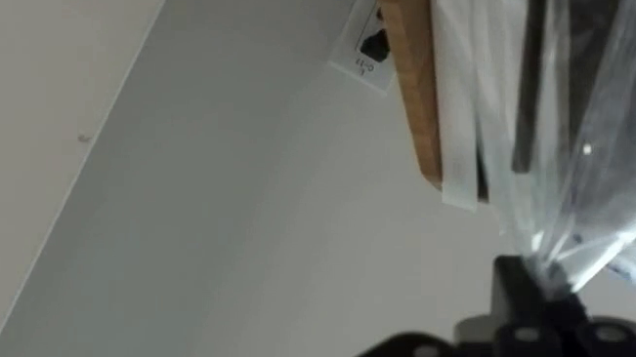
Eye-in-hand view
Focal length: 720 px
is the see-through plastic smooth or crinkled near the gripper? It's crinkled and bunched up at the gripper.
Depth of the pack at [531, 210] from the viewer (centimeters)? 15.8cm.
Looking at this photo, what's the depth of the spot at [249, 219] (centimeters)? 72.6cm.
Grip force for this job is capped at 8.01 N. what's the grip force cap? 8.01 N
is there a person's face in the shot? No, there's no face in view.
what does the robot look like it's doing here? Gripping and handling a plastic-wrapped item
